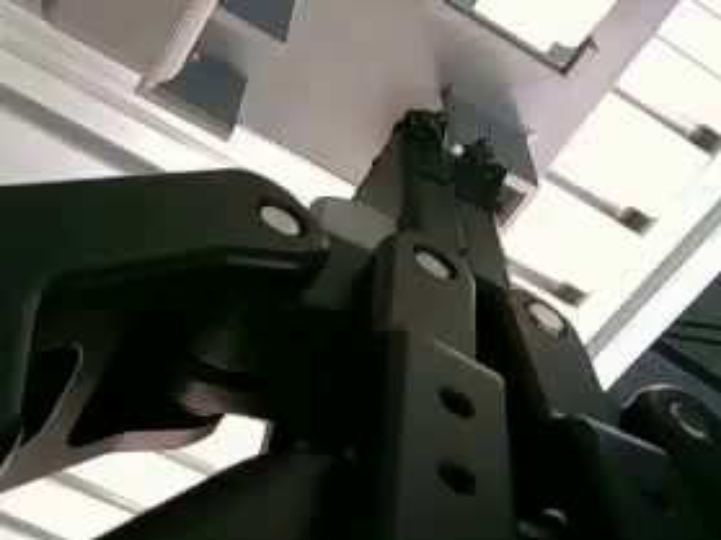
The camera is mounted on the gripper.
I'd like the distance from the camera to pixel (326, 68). approximately 34.9 cm
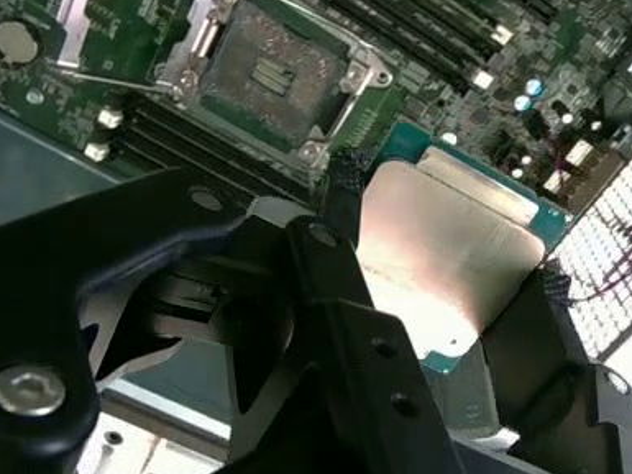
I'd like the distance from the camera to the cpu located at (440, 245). approximately 14.3 cm
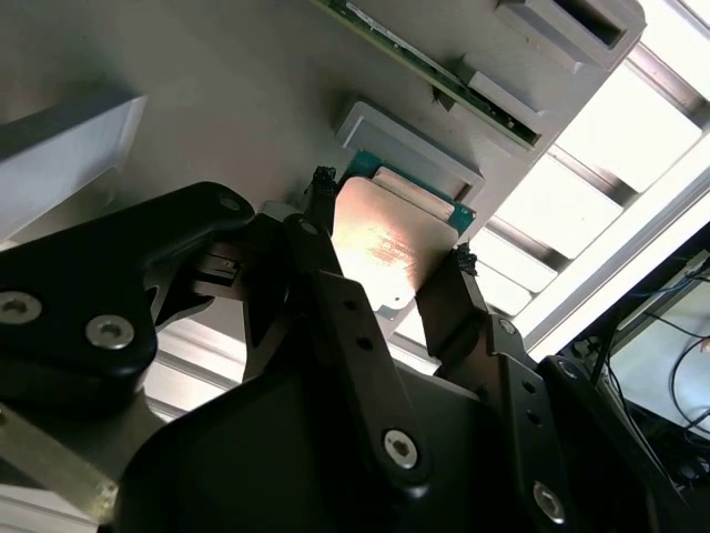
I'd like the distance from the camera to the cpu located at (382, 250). approximately 14.8 cm
